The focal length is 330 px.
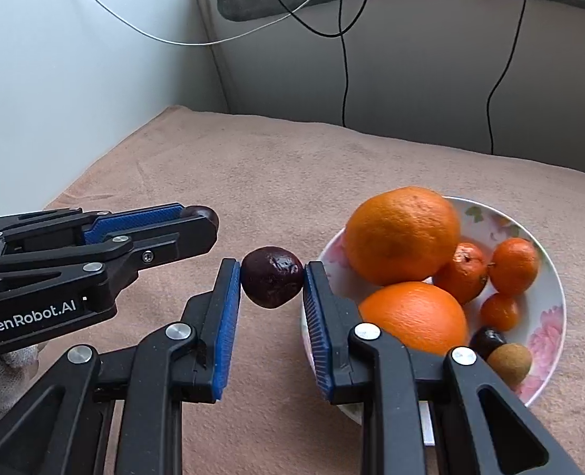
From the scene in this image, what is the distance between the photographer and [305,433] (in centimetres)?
16.8

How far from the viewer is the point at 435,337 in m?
0.132

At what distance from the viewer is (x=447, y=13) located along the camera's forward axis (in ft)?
1.002

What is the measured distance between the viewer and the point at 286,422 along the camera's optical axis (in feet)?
0.570

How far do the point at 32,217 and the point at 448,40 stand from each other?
47.2 centimetres

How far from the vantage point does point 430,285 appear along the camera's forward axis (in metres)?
0.159

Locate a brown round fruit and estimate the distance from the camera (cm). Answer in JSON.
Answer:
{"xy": [509, 363], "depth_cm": 13.4}

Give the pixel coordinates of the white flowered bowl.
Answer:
(548,292)

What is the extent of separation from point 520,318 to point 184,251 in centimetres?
20.9

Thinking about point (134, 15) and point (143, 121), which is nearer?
point (134, 15)

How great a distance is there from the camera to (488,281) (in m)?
0.204

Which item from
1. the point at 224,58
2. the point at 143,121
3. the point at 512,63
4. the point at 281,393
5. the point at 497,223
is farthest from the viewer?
the point at 224,58

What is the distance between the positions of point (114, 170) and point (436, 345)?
421mm

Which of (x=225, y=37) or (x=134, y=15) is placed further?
(x=225, y=37)

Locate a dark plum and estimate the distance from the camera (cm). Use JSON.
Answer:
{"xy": [488, 340], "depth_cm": 16.1}

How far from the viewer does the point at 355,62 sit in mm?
418

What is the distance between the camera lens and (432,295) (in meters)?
0.149

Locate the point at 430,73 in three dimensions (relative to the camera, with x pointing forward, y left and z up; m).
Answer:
(0.377, -0.195, 0.216)

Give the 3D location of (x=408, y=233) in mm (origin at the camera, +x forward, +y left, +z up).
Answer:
(161, -60, 1)
